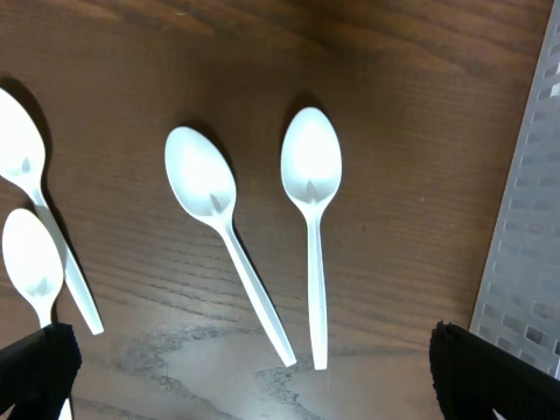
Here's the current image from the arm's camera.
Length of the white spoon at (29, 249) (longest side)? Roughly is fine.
~3 inches

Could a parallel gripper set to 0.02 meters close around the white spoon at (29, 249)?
No

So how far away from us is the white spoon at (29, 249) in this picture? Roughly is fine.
~9 inches

